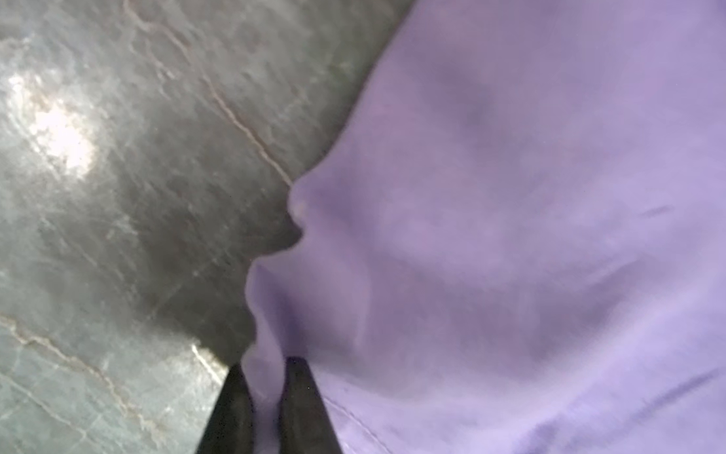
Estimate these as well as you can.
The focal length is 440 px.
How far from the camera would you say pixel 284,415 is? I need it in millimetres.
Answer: Looks like 80 mm.
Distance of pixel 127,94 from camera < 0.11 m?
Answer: yes
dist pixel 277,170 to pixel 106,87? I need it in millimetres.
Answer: About 35 mm, straight-line.
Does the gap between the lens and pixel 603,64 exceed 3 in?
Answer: yes
